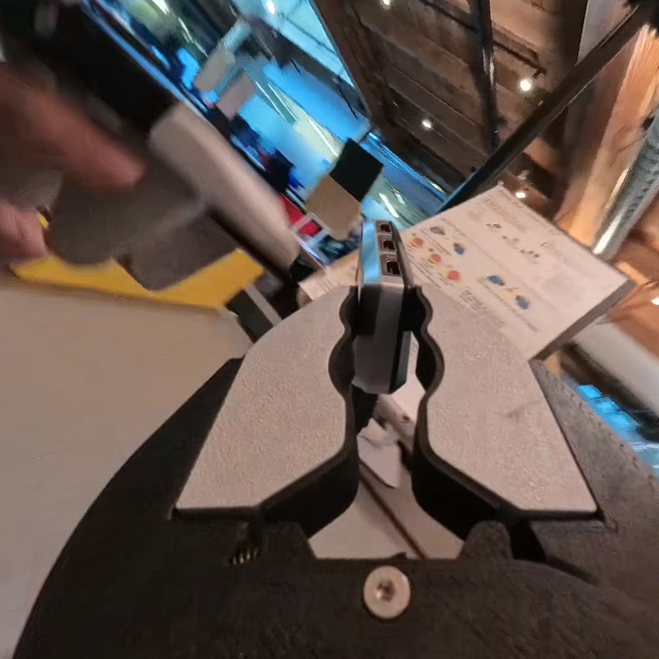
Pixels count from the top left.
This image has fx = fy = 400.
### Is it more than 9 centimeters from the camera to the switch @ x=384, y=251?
yes

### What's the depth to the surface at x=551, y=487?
6.3 centimeters

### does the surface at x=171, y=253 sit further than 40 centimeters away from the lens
no

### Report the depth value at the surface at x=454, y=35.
434.9 centimeters

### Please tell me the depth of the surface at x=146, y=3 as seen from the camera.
505.2 centimeters

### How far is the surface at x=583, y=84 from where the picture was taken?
83.3 centimeters

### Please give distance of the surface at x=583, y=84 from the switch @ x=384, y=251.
105.2 centimeters

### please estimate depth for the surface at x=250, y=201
13.2 centimeters

